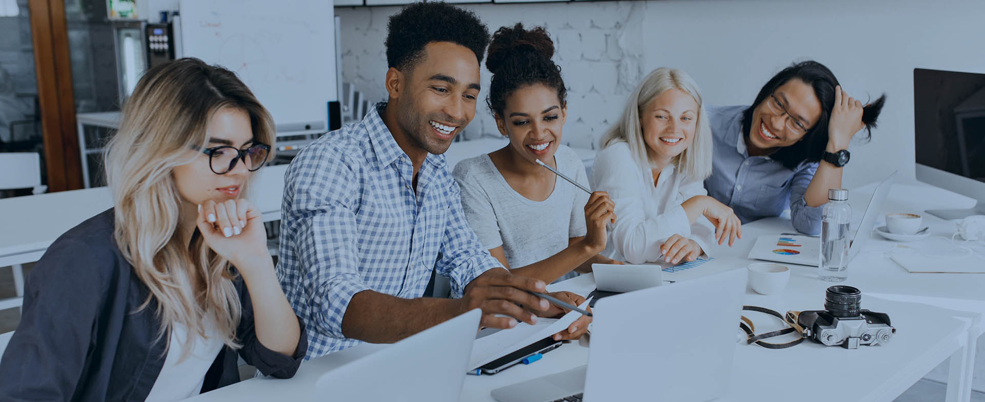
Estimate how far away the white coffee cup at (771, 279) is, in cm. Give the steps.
Opposite edges: (748, 278), (789, 278)
Actual size ≈ 8.6 cm
Size in the image = 789 − 748 = 41 px
Focal length ≈ 720 px
Distance = focal length × actual size ÷ size in the image = 720 × 8.6 ÷ 41 = 151.0 cm
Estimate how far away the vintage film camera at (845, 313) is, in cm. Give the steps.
Opposite edges: (795, 321), (891, 321)
Actual size ≈ 16.5 cm
Size in the image = 891 − 795 = 96 px
Distance = focal length × actual size ÷ size in the image = 720 × 16.5 ÷ 96 = 123.8 cm
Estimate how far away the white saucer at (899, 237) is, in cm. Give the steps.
Opposite edges: (875, 232), (930, 233)
Actual size ≈ 14.7 cm
Size in the image = √((930 − 875)² + (233 − 232)²) = 55 px
Distance = focal length × actual size ÷ size in the image = 720 × 14.7 ÷ 55 = 192.4 cm
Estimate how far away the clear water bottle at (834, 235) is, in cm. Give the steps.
Opposite edges: (839, 188), (832, 281)
Actual size ≈ 21.0 cm
Size in the image = √((839 − 832)² + (281 − 188)²) = 93 px
Distance = focal length × actual size ÷ size in the image = 720 × 21.0 ÷ 93 = 162.6 cm
